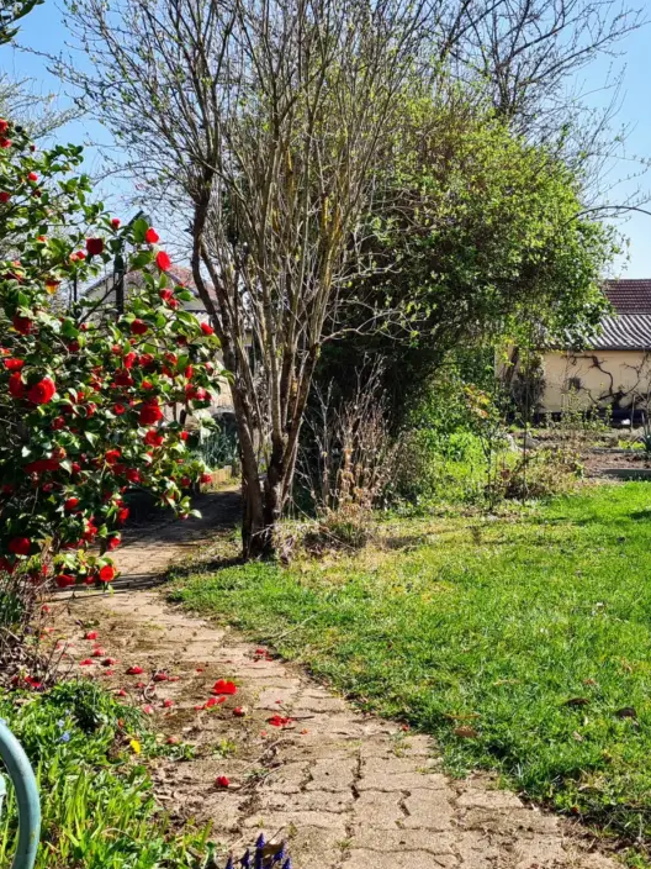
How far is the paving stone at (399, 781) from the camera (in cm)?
353.9
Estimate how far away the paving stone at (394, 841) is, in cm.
310.0
